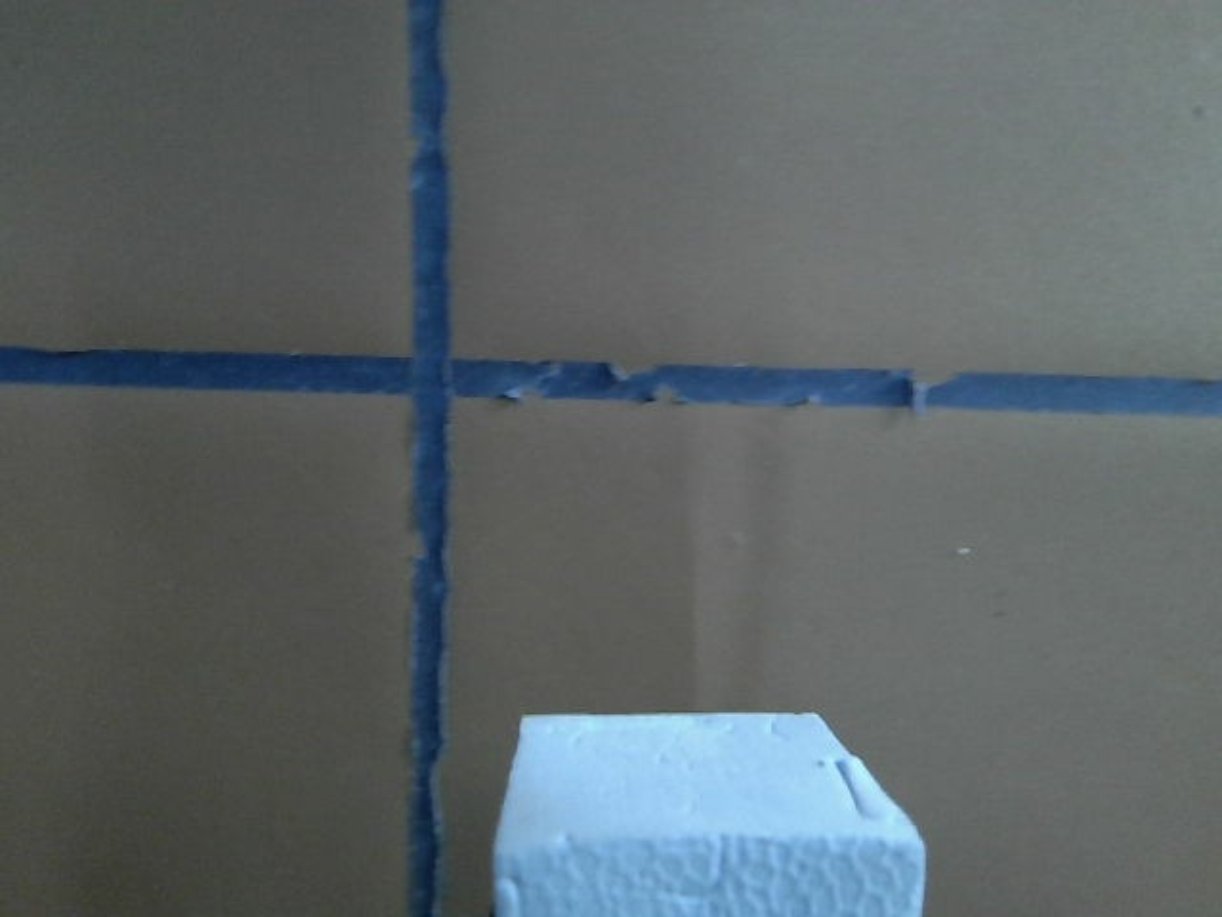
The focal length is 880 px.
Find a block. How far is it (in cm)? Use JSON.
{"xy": [669, 812], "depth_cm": 13.7}
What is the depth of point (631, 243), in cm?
23.0
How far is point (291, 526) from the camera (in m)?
0.231
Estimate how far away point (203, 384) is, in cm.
23.0
